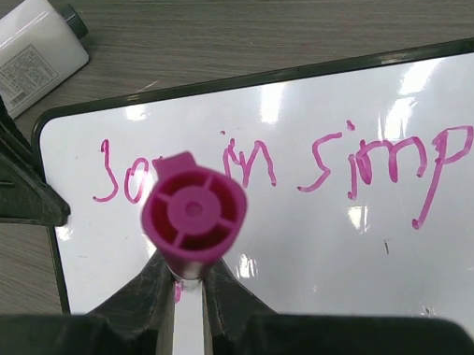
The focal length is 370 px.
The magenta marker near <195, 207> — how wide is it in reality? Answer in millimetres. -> 16
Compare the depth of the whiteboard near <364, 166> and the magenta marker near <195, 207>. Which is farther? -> whiteboard
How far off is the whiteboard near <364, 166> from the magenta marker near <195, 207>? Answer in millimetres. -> 126
